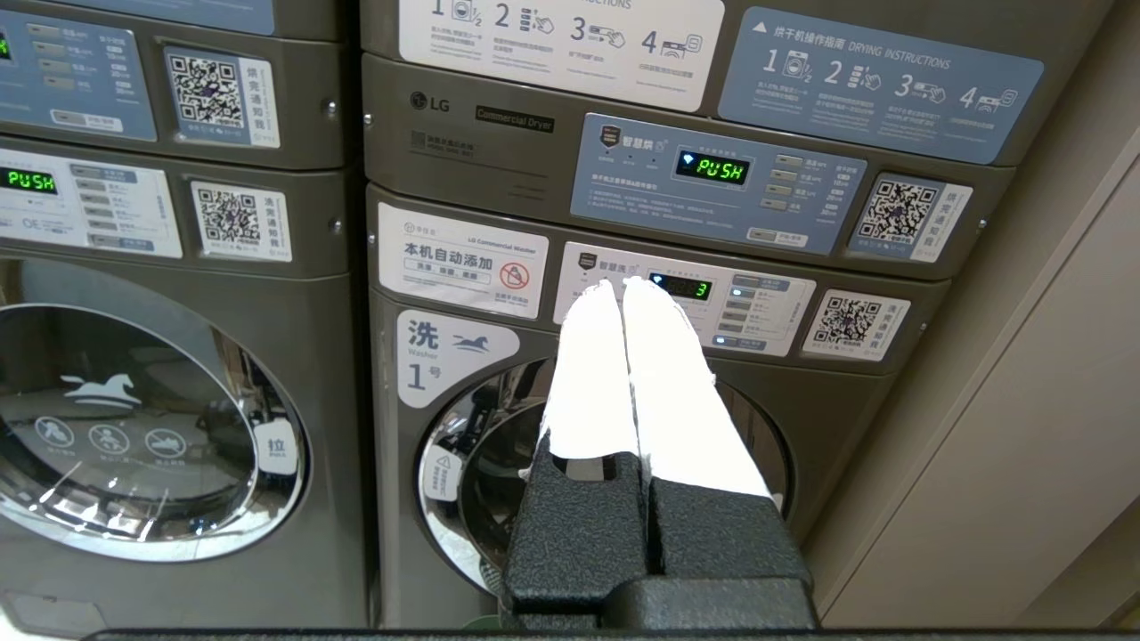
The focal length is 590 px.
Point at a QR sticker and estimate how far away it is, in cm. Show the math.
Pixel: (207, 83)
Endpoints: (175, 90), (240, 90)
Size in the image = 240 - 175 = 65 px
Real size ≈ 6.4 cm
Depth = focal length * real size / size in the image = 590 * 6.4 / 65 = 58.1 cm
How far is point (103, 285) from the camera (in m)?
0.696
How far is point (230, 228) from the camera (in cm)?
65.8
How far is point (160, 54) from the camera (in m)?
0.556
